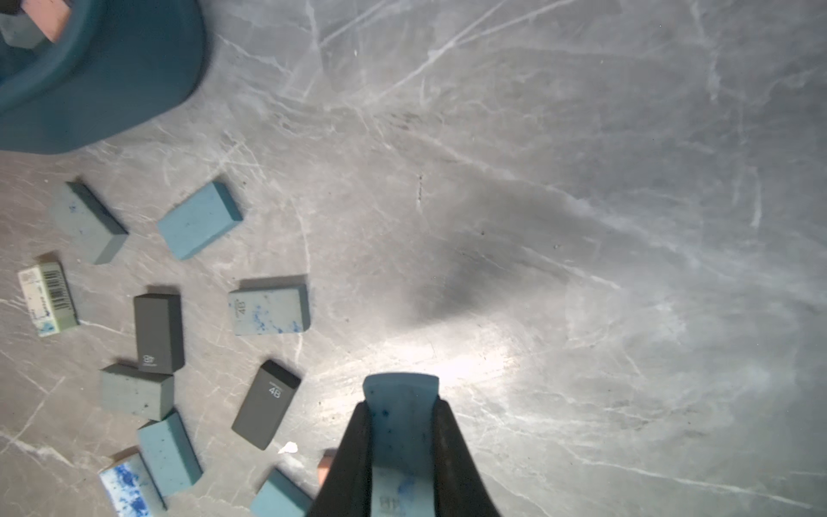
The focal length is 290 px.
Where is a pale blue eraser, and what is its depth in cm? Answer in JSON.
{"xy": [168, 453], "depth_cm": 18.6}
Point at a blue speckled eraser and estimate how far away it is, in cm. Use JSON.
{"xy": [268, 311], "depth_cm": 16.7}
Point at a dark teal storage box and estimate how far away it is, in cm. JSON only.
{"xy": [119, 70], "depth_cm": 12.7}
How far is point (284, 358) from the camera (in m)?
0.180
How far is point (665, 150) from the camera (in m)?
0.143
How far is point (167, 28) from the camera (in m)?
0.138
